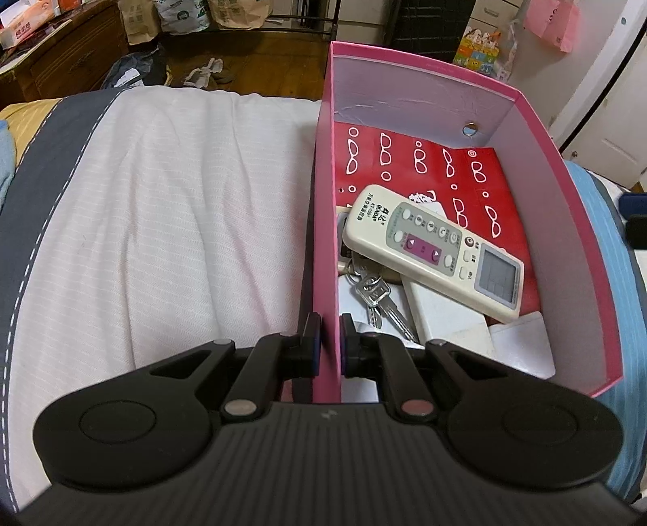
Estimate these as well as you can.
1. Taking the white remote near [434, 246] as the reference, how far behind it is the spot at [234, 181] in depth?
Estimated 8.3 centimetres.
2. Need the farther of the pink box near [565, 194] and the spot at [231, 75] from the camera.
That's the spot at [231, 75].
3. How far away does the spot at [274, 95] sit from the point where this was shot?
102.6 centimetres from the camera.
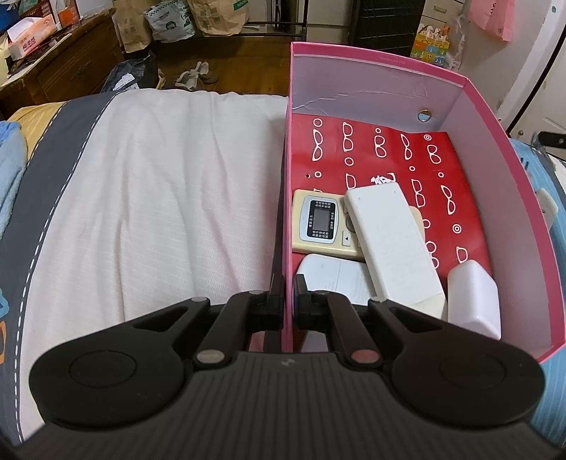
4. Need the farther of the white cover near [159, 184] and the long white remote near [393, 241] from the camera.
That's the white cover.
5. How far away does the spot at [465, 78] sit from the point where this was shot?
21.4 centimetres from the camera.
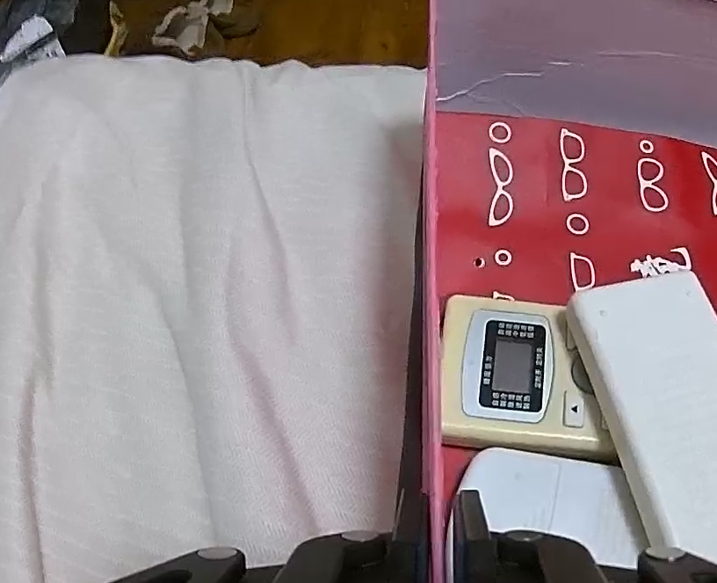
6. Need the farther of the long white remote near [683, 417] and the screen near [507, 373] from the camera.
That's the screen.
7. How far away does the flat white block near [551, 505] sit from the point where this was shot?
19.8 centimetres from the camera.
